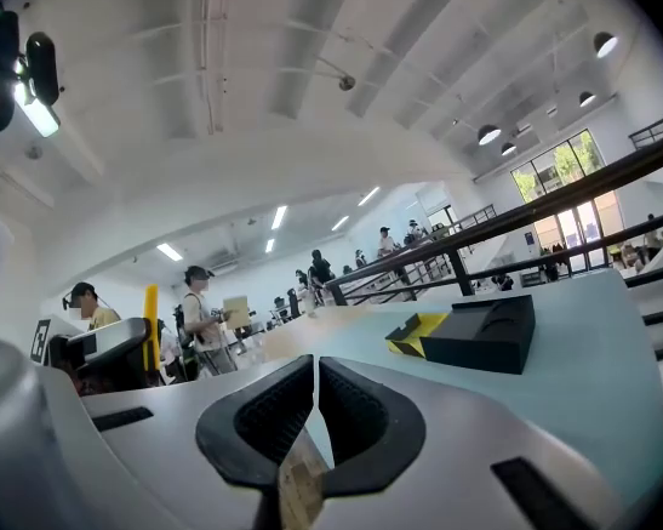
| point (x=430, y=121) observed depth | 356.6 cm |
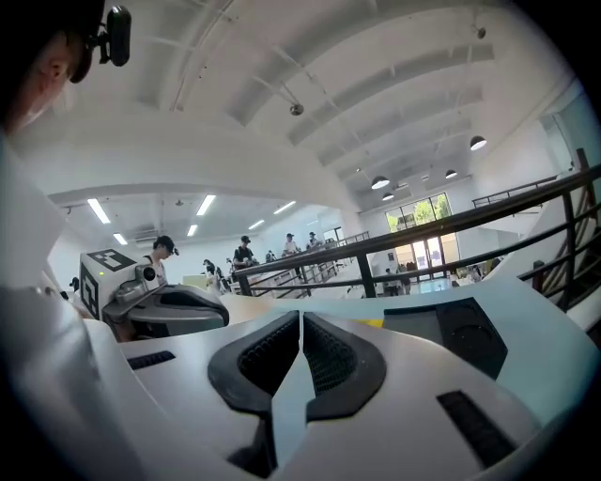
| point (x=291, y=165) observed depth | 307.6 cm |
